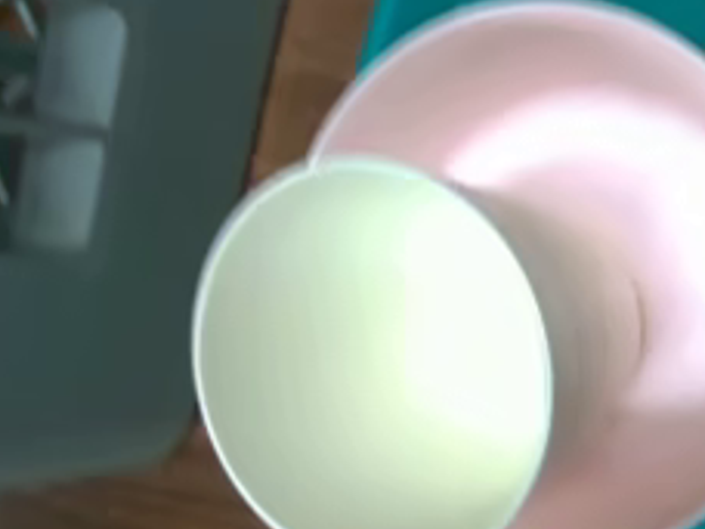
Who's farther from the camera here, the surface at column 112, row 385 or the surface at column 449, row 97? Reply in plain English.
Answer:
Of the surface at column 112, row 385 and the surface at column 449, row 97, the more distant from the viewpoint is the surface at column 112, row 385.
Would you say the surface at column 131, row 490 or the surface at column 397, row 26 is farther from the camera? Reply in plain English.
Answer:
Between the surface at column 131, row 490 and the surface at column 397, row 26, the one lying at greater depth is the surface at column 131, row 490.
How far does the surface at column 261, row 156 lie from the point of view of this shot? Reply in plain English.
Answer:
The distance from the camera to the surface at column 261, row 156 is 0.307 m.
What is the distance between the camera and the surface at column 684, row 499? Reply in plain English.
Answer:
Measured from the camera, the surface at column 684, row 499 is 0.196 m away.
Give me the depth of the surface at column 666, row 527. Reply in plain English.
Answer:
The surface at column 666, row 527 appears at a camera distance of 0.194 m.
